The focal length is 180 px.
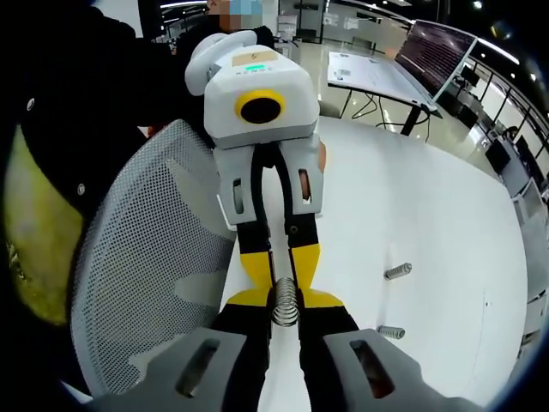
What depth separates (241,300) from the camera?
0.286 feet

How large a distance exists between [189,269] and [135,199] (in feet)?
0.418

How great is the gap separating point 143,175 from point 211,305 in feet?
0.750

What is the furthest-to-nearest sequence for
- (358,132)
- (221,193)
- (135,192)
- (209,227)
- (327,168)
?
1. (358,132)
2. (327,168)
3. (209,227)
4. (135,192)
5. (221,193)

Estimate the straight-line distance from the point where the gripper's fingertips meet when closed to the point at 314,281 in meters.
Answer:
0.128

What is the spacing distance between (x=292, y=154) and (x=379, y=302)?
241mm

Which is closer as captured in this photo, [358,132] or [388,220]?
[388,220]

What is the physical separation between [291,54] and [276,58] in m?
1.938

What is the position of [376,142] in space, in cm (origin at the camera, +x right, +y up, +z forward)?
(23.6, 16.7, 39.0)

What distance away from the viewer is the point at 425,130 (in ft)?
5.677

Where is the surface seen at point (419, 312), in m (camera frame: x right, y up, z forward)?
(0.225, -0.170, 0.198)

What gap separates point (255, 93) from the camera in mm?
77

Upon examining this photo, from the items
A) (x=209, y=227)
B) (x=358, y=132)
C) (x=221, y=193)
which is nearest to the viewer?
(x=221, y=193)

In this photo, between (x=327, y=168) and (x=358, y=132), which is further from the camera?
(x=358, y=132)

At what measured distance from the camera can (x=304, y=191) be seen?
13.6cm

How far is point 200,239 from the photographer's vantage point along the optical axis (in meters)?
0.246

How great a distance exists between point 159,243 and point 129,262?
1.94 inches

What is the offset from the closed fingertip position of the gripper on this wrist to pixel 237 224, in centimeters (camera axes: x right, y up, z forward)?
(-3.6, 5.1, 0.3)

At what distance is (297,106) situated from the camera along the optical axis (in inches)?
3.66

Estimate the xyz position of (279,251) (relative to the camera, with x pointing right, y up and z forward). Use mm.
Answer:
(-4, -62, 263)

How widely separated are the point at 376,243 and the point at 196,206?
0.280 meters

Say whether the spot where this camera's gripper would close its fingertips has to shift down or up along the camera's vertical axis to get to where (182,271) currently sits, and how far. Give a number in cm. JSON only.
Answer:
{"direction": "down", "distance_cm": 2.6}

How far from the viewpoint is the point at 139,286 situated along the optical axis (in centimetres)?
15.9

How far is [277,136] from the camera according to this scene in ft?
0.406

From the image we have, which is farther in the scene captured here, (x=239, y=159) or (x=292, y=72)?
(x=239, y=159)

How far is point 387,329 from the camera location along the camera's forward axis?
0.571ft

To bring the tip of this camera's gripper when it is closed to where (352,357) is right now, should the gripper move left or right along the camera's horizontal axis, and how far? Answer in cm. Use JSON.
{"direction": "right", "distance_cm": 1.9}
